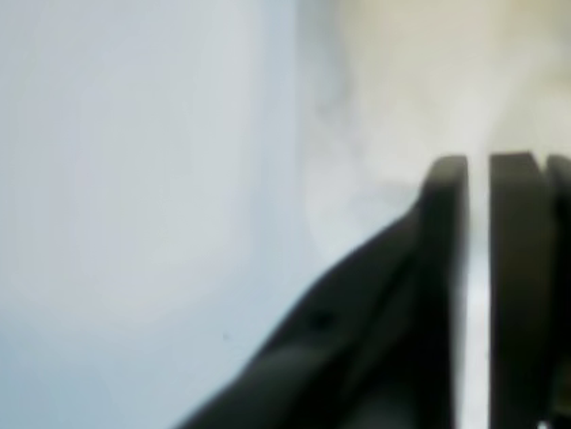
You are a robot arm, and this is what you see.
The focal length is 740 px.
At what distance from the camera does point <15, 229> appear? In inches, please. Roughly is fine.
8 in
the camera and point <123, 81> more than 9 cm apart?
yes
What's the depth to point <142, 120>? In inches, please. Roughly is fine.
7 in
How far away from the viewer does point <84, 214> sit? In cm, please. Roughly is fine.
20 cm
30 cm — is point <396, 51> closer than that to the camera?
yes
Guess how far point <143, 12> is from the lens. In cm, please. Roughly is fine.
17 cm
